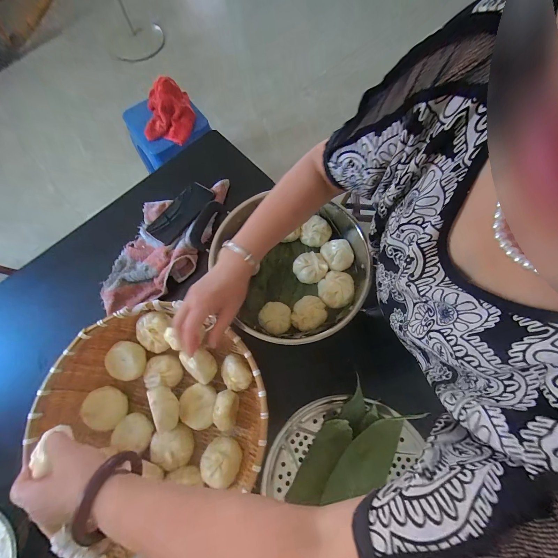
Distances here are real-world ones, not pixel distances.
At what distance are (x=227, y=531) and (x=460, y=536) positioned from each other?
0.558 ft

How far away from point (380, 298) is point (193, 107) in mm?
1283

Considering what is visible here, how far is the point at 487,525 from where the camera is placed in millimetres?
138

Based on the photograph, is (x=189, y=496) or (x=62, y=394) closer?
(x=189, y=496)

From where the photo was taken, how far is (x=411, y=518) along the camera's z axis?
0.532 ft

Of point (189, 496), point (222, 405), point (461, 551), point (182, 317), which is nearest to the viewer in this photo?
point (461, 551)

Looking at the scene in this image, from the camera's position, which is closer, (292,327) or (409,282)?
(409,282)

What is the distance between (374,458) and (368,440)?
32 mm

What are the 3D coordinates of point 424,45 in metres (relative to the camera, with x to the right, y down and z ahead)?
(0.121, -0.194, 0.215)

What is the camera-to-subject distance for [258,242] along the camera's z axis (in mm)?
393

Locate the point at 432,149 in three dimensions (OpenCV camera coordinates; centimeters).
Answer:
(13.3, -11.2, 22.4)

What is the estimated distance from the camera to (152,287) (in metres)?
0.56

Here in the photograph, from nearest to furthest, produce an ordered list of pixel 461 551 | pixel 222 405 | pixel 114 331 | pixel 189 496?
pixel 461 551 → pixel 189 496 → pixel 222 405 → pixel 114 331

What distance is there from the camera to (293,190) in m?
0.39

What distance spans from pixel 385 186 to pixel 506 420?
0.808 feet

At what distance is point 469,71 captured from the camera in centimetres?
18.7

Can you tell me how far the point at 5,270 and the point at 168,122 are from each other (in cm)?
109.1

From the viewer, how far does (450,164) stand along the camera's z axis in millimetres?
220

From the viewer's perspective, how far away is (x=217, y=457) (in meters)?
0.42

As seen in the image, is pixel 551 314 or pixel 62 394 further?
pixel 62 394

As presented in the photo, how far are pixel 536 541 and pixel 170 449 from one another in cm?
45.9

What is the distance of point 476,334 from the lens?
0.658ft

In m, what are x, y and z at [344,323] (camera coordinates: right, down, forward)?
(0.112, 0.076, 0.444)
